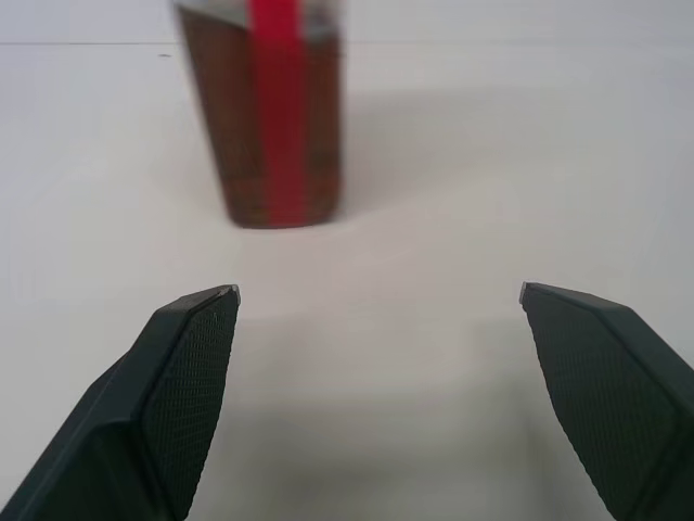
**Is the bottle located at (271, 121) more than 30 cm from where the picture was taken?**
No

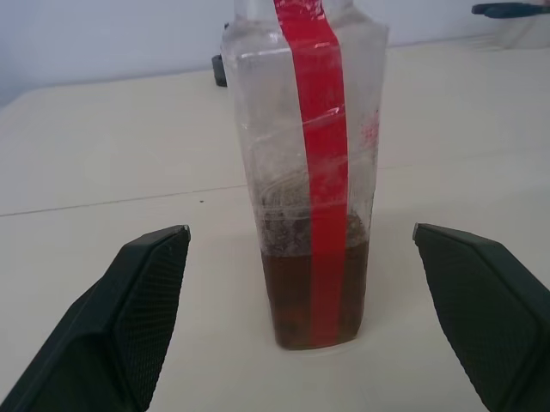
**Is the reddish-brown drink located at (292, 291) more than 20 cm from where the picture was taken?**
No

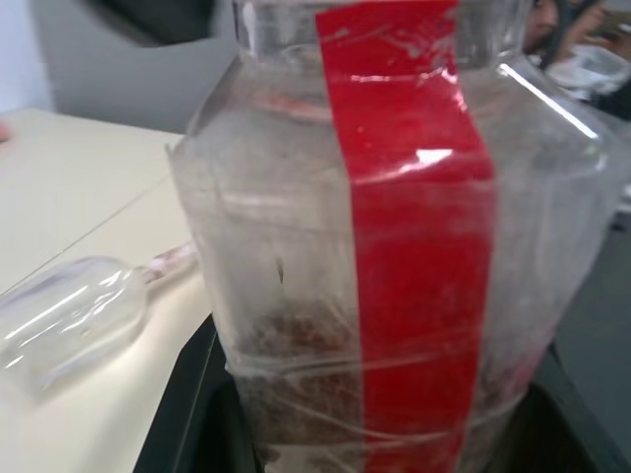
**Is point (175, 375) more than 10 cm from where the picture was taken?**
No

